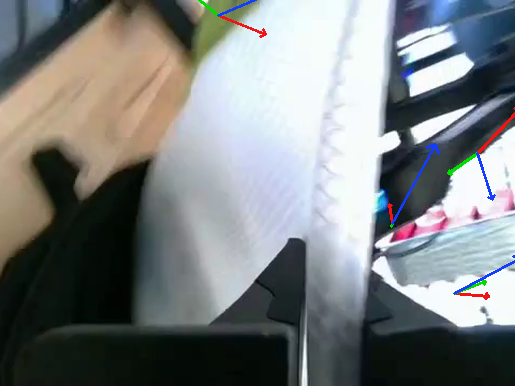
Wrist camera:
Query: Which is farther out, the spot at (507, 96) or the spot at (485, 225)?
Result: The spot at (485, 225)
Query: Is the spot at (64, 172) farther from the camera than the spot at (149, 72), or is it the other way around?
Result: The spot at (149, 72)
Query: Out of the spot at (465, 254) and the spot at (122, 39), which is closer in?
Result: The spot at (122, 39)
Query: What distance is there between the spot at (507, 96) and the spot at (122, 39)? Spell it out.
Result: Eighteen inches
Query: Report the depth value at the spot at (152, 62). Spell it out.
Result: Eighteen inches
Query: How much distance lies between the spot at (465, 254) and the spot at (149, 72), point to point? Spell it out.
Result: One hundred fifty-seven inches
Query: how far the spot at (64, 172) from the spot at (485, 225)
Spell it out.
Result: One hundred fifty-three inches
